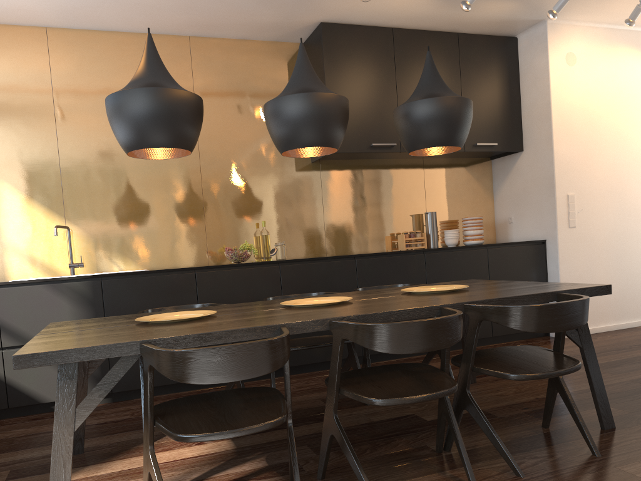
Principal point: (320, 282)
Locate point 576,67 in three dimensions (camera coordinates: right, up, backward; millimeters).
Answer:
(2274, 1910, -4924)

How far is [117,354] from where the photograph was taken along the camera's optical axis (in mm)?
1850

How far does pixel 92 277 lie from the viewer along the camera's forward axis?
12.3 ft

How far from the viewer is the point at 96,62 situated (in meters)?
4.34

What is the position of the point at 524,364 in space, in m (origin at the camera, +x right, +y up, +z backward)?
(0.86, -0.35, -2.34)

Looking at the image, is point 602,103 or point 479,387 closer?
point 479,387

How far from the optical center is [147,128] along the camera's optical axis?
2.25 m

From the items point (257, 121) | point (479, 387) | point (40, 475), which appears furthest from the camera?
point (257, 121)

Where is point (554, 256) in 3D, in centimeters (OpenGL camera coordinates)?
(210, 23, -496)

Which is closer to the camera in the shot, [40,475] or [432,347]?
[432,347]

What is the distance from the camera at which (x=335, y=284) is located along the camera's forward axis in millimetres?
4334

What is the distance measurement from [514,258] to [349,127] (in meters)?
1.87

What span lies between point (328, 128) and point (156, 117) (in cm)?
75

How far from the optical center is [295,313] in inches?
92.6

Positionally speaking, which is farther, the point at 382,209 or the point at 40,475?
the point at 382,209

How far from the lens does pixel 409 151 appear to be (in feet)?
9.46

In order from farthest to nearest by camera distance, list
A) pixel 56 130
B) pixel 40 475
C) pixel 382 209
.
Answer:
pixel 382 209, pixel 56 130, pixel 40 475

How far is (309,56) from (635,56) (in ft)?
10.0

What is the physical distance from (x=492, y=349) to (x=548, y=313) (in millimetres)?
539

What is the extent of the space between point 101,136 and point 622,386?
4090mm

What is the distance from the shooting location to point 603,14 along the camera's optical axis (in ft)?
15.7

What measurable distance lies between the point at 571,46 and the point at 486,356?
3712 millimetres

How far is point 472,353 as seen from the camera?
2304mm
